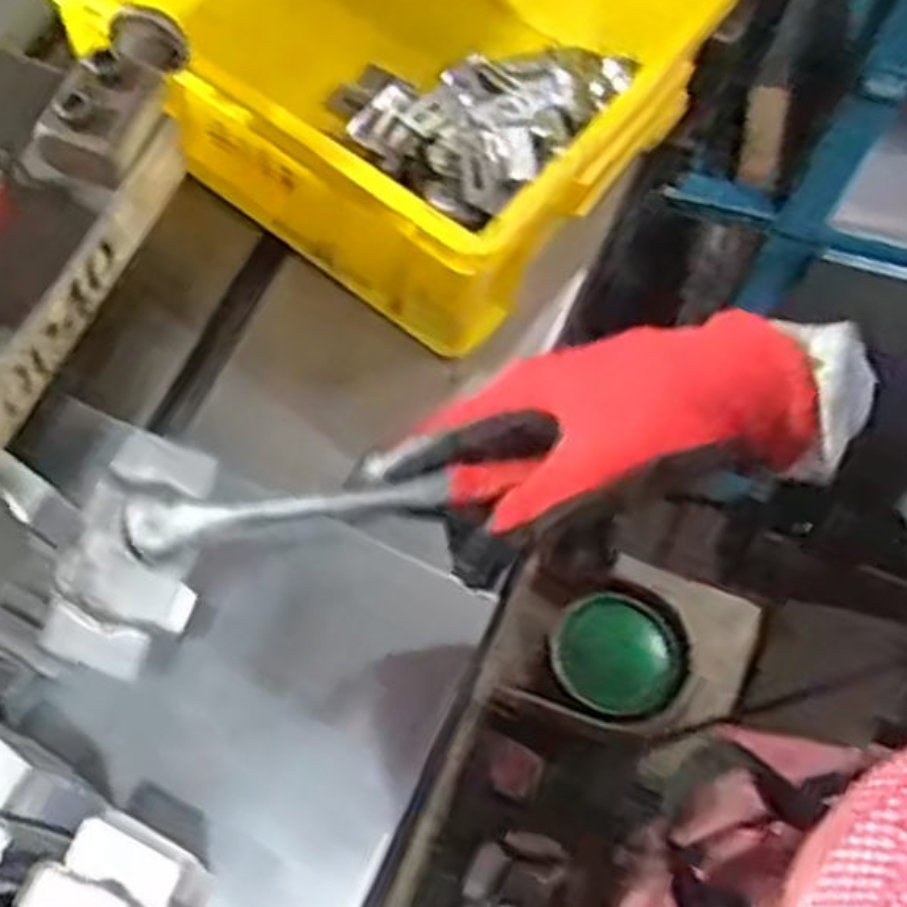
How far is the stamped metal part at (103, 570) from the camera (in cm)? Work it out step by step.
Opposite edges: (172, 442), (94, 672)
Real size ≈ 9.5 cm
Size in pixels = √((172 − 94)² + (672 − 442)²) = 243 px
Focal length ≈ 1140 px
Distance from the camera = focal length × real size ÷ size in pixels = 1140 × 9.5 ÷ 243 = 44.6 cm
